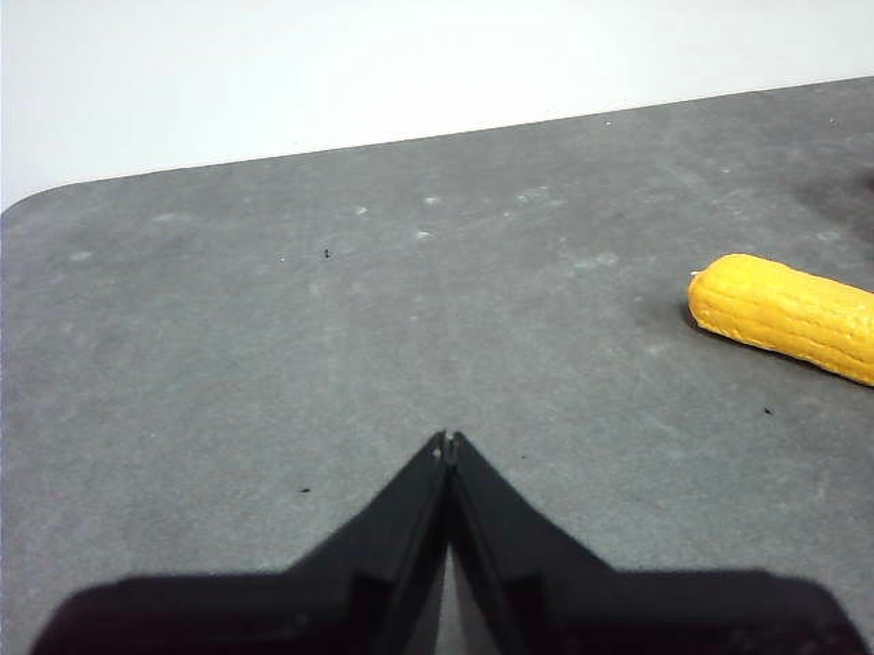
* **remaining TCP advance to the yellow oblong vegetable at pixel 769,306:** 18.3 centimeters
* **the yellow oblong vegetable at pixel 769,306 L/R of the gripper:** right
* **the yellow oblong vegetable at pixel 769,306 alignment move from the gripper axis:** right 16.2 centimeters and down 2.8 centimeters
